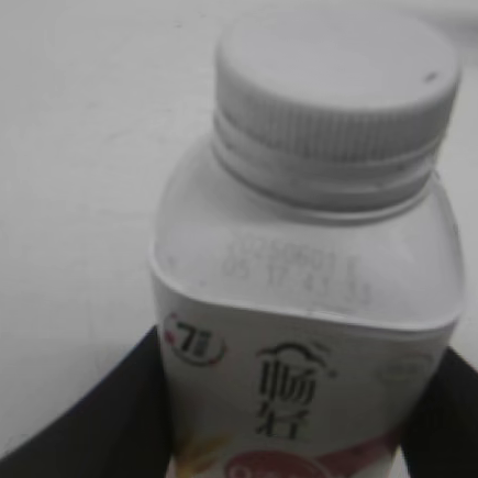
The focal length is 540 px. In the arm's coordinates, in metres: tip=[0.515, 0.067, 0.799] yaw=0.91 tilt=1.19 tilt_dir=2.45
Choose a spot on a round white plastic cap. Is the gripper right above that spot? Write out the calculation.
Round white plastic cap: pixel (333, 80)
Where the gripper would land: (289, 364)
Error right in the image ≈ 0.001 m
Error up in the image ≈ 0.006 m
Image right, in the arm's axes = (cos(yaw), sin(yaw)) = (cos(0.91), sin(0.91)) = (0.614, 0.790)
Image up, in the arm's axes = (-sin(yaw), cos(yaw)) = (-0.790, 0.614)
Move = error right × image right + error up × image up = 0.001 × (0.614, 0.790) + 0.006 × (-0.790, 0.614) = (-0.004, 0.004) m
New position = tip + move = (0.515, 0.067) + (-0.004, 0.004) = (0.511, 0.071) m
Distance to move = √((-0.004)² + 0.004²) = 0.006 m
Lined up (within 0.02 m)? 0.006 < 0.02, so yes
